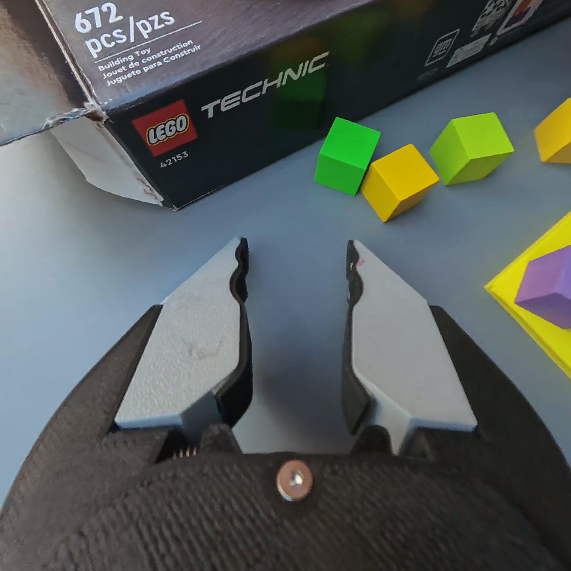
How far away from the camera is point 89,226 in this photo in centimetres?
16.4

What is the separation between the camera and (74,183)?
0.558 feet

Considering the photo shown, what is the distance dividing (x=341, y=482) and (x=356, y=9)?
0.505 ft

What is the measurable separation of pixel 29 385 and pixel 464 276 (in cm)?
21.7

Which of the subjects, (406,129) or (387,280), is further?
(406,129)

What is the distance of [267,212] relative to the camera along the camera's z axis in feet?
0.54

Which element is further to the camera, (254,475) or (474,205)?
(474,205)

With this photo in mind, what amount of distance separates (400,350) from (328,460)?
0.04 m

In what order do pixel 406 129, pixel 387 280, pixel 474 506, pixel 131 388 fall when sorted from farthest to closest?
pixel 406 129, pixel 387 280, pixel 131 388, pixel 474 506

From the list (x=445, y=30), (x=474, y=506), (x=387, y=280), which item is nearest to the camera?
(x=474, y=506)

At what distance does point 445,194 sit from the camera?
0.17m

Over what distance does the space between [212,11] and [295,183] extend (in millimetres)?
83

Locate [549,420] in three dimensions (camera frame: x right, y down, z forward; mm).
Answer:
(124, 62, 139)

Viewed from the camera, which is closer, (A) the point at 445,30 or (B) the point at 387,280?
(B) the point at 387,280

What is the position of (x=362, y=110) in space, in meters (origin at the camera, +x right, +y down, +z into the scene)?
(0.046, -0.104, 0.170)

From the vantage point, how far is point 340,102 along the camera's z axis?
15.4 centimetres

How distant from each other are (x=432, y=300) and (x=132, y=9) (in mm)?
177

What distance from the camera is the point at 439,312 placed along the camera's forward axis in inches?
3.47

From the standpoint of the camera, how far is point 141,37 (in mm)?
104

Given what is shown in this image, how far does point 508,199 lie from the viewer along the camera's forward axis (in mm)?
166

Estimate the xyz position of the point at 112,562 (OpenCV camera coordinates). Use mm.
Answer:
(-24, 38, 45)

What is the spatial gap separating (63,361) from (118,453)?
0.11 metres

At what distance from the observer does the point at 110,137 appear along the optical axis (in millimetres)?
110
